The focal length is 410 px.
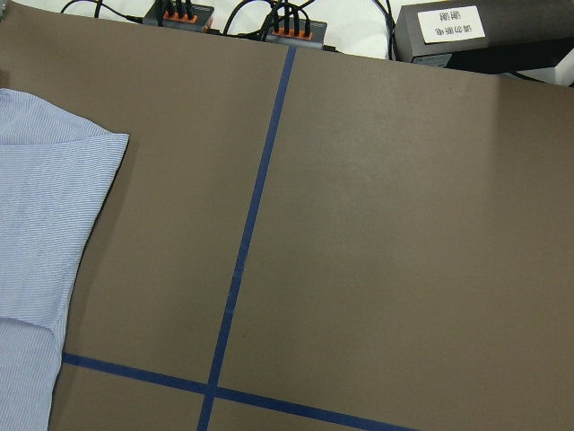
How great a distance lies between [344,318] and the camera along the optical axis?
0.425 meters

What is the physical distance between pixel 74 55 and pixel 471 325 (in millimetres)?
557

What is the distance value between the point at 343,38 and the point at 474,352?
18.45 inches

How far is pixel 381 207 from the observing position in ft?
1.489

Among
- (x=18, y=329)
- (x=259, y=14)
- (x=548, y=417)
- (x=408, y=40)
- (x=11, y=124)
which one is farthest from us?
(x=259, y=14)

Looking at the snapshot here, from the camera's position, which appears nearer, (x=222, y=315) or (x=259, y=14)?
(x=222, y=315)

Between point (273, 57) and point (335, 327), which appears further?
point (273, 57)

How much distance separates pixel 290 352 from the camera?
418 mm

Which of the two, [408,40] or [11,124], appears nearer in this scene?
[11,124]

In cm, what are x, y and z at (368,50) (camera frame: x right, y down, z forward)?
(11.9, -24.4, 61.9)

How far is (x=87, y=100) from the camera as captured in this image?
0.500 m

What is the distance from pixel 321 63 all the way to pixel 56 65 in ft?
1.075

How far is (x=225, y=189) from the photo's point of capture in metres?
0.465

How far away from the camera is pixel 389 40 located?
2.026 feet

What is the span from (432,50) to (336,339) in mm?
388

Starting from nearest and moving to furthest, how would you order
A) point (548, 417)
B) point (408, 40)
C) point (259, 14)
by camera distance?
point (548, 417) → point (408, 40) → point (259, 14)

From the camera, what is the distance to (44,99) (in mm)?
503

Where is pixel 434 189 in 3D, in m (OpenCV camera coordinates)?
(0.161, -0.028, 0.457)

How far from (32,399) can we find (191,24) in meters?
0.514

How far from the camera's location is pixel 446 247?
1.445 feet

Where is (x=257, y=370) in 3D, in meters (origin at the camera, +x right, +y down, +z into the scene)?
(-0.030, 0.156, 0.415)

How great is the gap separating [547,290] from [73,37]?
0.626 meters

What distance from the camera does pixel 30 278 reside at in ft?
1.440
